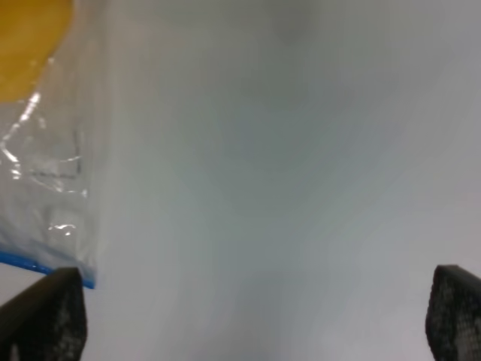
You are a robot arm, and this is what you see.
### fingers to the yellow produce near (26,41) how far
The distance separating the yellow produce near (26,41) from the fingertips is 29.6 centimeters.

